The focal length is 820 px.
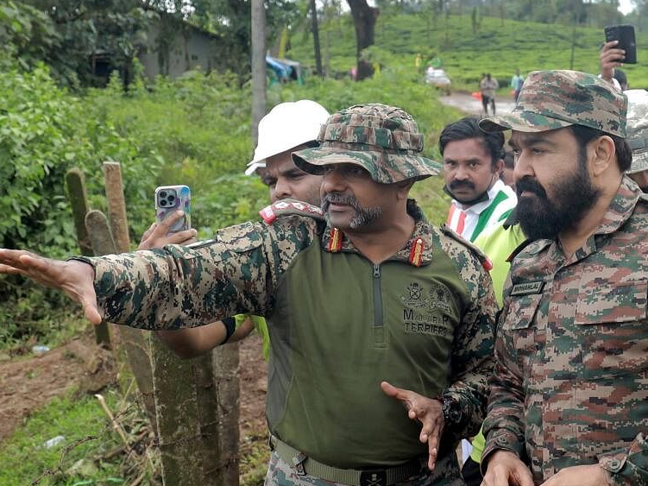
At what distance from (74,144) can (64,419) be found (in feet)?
13.4

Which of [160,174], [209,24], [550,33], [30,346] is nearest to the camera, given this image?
[30,346]

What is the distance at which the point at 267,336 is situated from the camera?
2633mm

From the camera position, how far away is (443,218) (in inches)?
401

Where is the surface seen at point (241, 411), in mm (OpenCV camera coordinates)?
(-528, 1073, 5196)

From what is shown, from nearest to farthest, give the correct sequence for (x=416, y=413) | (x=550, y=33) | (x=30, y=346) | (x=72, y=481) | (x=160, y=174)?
(x=416, y=413) < (x=72, y=481) < (x=30, y=346) < (x=160, y=174) < (x=550, y=33)

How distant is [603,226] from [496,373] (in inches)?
20.7

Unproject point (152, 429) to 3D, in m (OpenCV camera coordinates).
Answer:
(-0.78, 0.85, 3.66)

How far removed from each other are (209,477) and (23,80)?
8.40m

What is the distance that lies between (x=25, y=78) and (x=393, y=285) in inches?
390

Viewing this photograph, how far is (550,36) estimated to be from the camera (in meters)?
50.9

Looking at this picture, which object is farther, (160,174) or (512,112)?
(160,174)

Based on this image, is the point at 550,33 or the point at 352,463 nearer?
the point at 352,463

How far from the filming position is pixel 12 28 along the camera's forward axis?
1342 cm

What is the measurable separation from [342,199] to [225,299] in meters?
0.46

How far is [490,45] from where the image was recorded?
50.3 metres

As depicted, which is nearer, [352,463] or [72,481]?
[352,463]

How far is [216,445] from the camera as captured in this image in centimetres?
241

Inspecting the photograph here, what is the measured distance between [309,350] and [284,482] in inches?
15.4

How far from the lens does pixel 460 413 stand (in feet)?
7.50

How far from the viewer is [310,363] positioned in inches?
88.8

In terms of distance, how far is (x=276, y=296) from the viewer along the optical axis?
7.44 feet

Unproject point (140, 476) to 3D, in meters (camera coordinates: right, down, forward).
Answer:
(-0.93, 1.18, 4.07)
